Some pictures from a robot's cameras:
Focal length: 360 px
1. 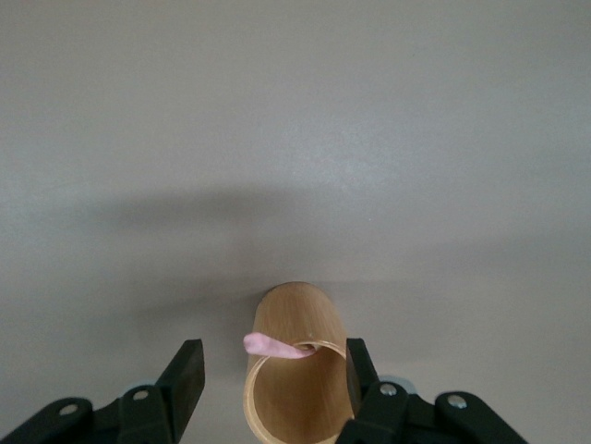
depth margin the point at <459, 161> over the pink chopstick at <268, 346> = 110 millimetres
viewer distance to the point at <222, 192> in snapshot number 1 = 338 millimetres
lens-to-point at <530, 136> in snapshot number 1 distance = 346 millimetres
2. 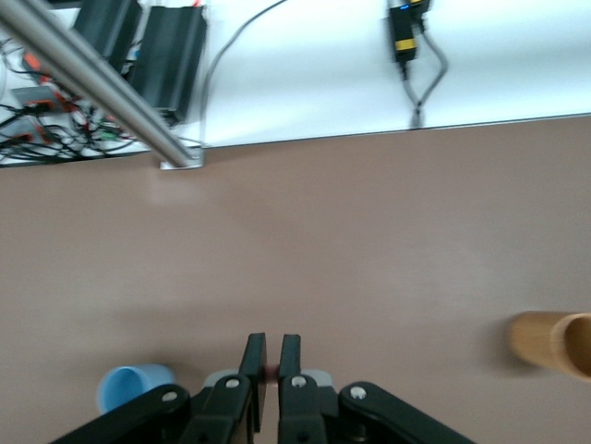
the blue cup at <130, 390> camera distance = 570 millimetres
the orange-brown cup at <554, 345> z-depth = 451 millimetres
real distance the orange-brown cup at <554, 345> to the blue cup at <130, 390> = 618 millimetres
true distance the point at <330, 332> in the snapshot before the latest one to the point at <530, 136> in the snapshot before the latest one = 275 millimetres
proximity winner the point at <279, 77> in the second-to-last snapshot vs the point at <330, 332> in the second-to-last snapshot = the point at <330, 332> in the second-to-last snapshot
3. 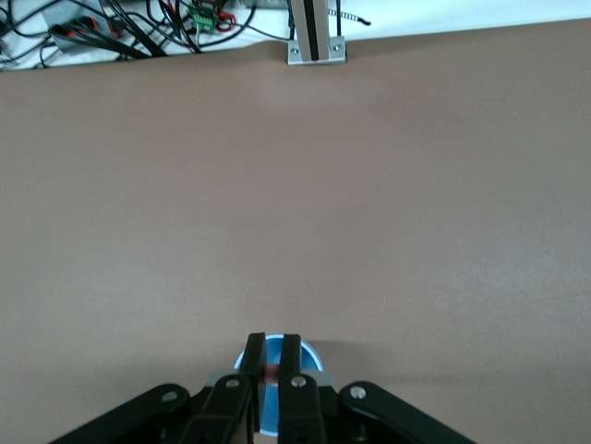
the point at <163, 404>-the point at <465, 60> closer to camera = the point at <163, 404>
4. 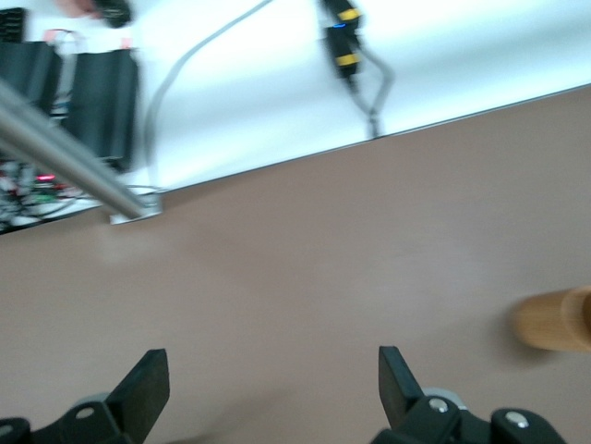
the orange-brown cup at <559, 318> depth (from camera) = 445 millimetres
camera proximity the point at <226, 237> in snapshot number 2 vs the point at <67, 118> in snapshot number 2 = the point at <226, 237> in snapshot number 2
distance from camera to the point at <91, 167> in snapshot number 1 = 329 millimetres
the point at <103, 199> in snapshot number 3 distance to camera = 485 millimetres
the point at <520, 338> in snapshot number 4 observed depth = 541 millimetres
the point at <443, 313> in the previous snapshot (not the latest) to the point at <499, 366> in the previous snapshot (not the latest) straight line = 74 millimetres
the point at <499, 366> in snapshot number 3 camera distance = 368 millimetres
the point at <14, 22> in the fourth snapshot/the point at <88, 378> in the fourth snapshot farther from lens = the point at <14, 22> in the fourth snapshot
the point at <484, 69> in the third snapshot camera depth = 460 millimetres
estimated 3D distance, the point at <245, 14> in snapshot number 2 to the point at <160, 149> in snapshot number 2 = 382 millimetres
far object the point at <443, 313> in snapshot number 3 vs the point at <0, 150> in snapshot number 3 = the point at <0, 150> in snapshot number 3
